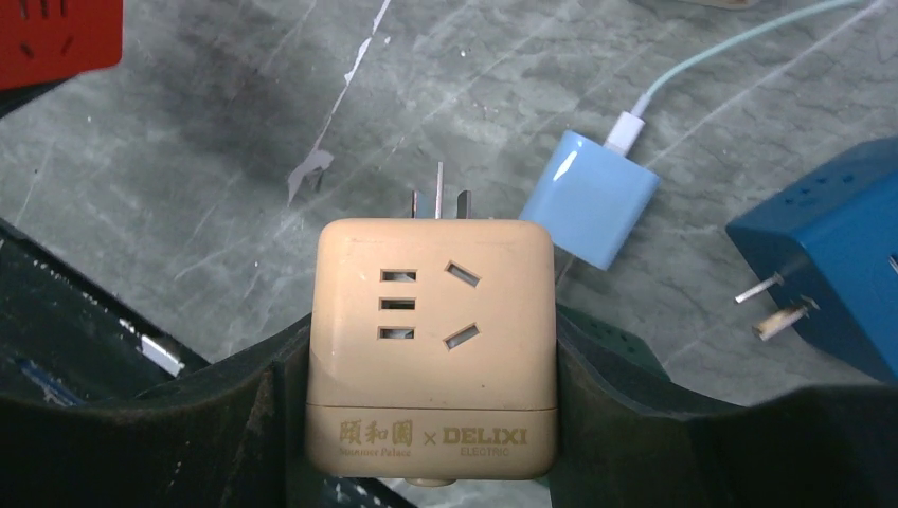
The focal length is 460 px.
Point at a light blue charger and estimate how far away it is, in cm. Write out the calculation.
Location: (593, 191)
Edges: (561, 247), (615, 152)
Span in pixels = √((615 − 561)² + (247 − 152)²) = 109 px
Actual span ≈ 4.1 cm
Distance from the camera = focal length × actual span / span in pixels = 460 × 4.1 / 109 = 17.3 cm
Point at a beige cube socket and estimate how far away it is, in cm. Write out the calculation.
Location: (431, 402)
Edges: (310, 350), (555, 354)
Span in pixels = √((555 − 310)² + (354 − 350)²) = 245 px
Actual span ≈ 5.3 cm
Distance from the camera = focal length × actual span / span in pixels = 460 × 5.3 / 245 = 10.0 cm
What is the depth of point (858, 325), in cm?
13.6
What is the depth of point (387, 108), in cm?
21.6
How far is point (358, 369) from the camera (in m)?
0.10
